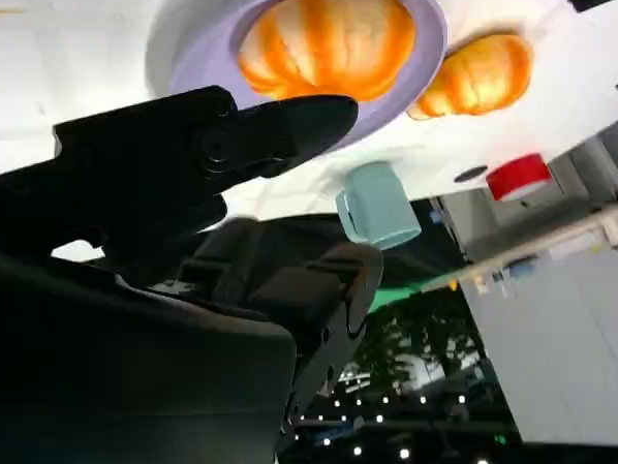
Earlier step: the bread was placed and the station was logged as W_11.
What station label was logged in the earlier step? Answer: The station was logged as W_11.
I want the depth gap: how far behind the orange-and-white striped bread located at <330, 40> is the spot at pixel <315, 198> (centimetres)? Just the number. Answer: 34.5
From this vantage point, how far off is the teal mug located at <378, 204> (centimetres)? Just the number. Answer: 48.6
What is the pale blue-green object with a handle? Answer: A mug
How much extra depth does the spot at pixel <361, 396> have over the spot at pixel <543, 311> (centimetres)? Just the number. Answer: 268.0
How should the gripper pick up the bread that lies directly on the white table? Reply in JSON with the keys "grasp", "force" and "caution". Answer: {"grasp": "close the fingers across its narrower sides", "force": "gentle", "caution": "it may be soft, so avoid squeezing it hard"}
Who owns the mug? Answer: Can't tell from the photo
